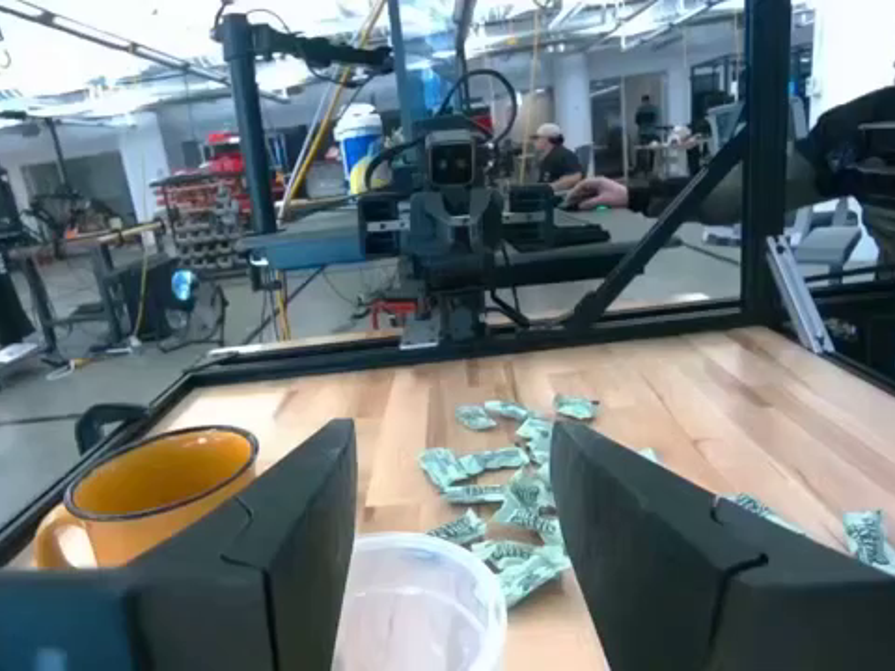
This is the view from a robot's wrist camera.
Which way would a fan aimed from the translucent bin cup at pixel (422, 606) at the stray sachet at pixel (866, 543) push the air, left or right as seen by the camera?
right

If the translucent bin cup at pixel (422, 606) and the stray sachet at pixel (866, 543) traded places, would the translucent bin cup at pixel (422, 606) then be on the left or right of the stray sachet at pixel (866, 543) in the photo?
right

